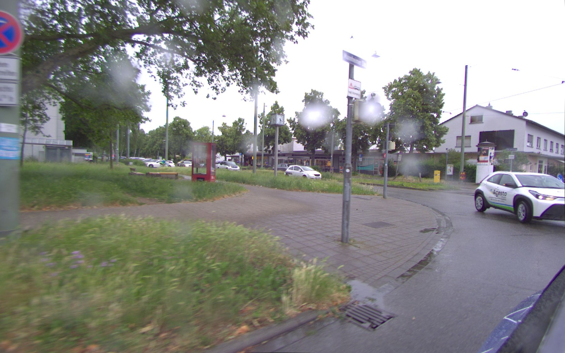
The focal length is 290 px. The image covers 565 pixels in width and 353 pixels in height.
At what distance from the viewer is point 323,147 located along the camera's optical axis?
149ft

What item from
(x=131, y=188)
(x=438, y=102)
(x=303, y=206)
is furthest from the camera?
(x=438, y=102)

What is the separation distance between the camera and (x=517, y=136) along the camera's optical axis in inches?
1331

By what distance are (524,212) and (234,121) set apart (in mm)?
60792

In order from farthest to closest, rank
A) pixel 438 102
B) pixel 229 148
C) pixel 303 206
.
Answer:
pixel 229 148
pixel 438 102
pixel 303 206

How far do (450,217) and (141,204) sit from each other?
9.64 metres

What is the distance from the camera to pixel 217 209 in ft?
27.9

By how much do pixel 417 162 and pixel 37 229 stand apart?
40.7 metres

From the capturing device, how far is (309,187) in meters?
16.0

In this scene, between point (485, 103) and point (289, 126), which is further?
point (289, 126)

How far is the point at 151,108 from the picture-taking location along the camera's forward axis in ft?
87.1

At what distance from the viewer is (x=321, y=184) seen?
16.2 m

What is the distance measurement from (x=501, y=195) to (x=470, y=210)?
1177 mm

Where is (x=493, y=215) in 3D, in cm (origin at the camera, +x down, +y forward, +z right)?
(139, 1004, 737)

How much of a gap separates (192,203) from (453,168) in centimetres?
3116

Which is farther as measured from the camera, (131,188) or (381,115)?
(381,115)

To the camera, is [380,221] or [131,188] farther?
[131,188]

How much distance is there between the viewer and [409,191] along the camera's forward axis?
18.0 m

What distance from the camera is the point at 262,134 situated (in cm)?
5138

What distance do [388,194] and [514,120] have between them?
28574mm

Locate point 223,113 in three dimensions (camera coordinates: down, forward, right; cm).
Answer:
(-912, 4637, -873)

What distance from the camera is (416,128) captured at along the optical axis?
104 feet

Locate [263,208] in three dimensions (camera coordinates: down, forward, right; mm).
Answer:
(1053, 9123, -470)
